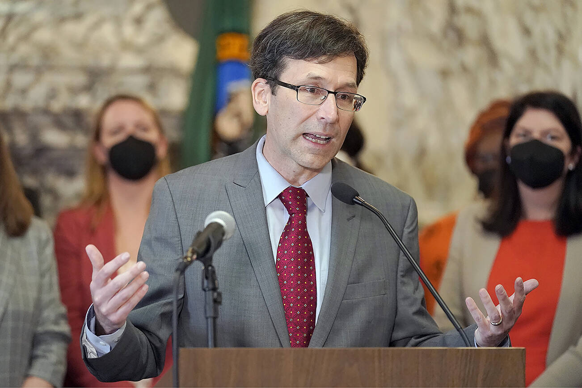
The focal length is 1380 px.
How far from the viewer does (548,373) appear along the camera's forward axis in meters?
5.55

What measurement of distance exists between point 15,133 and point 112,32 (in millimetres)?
881

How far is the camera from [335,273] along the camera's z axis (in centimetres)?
409

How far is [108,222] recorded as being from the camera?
22.8 ft

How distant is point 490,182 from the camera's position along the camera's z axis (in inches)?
287

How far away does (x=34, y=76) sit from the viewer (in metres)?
8.33

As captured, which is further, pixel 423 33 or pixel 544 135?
pixel 423 33

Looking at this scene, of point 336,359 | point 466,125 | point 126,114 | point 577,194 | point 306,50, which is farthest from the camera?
point 466,125

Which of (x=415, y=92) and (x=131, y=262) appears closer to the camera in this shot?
(x=131, y=262)

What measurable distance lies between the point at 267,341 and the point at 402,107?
17.4ft

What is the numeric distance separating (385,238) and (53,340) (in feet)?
5.99

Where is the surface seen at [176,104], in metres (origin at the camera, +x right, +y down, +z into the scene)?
(-0.70, -0.55, 8.46)

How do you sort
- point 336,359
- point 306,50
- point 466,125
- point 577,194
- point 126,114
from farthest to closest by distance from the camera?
point 466,125 > point 126,114 > point 577,194 > point 306,50 > point 336,359

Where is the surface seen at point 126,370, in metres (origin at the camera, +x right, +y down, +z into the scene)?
(-0.43, 0.46, 3.56)

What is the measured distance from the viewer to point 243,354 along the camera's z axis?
2848 millimetres

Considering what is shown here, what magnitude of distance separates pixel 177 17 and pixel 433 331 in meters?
4.77

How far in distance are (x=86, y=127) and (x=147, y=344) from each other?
479 cm

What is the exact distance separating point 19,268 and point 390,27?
13.2 feet

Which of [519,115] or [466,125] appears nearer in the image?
[519,115]

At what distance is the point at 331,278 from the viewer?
13.4 feet

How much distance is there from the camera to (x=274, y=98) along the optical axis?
13.8 ft

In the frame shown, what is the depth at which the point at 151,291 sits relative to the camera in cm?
387

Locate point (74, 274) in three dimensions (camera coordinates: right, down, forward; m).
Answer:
(-1.06, 0.40, 6.76)
